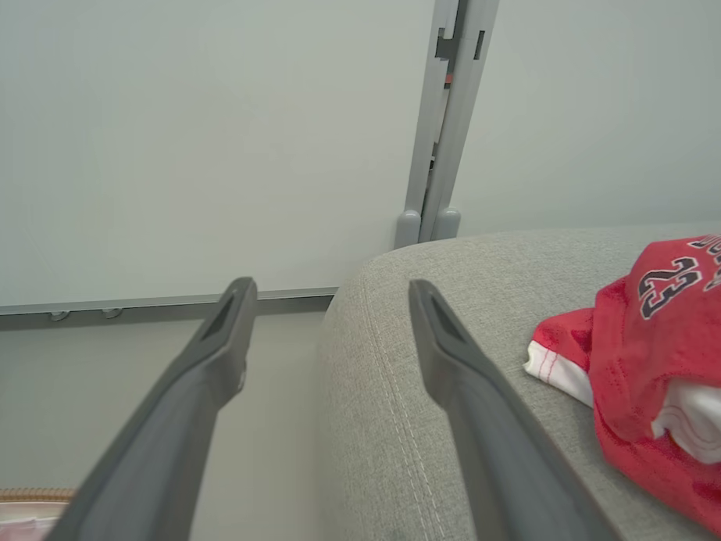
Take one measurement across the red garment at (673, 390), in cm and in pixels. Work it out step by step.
Physical span ≈ 12.6 cm
Endpoints: (673, 241), (673, 507)
Apparent span = 507 − 241 = 266 px
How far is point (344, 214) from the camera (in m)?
0.619
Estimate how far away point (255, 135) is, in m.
0.532
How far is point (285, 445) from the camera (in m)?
0.544
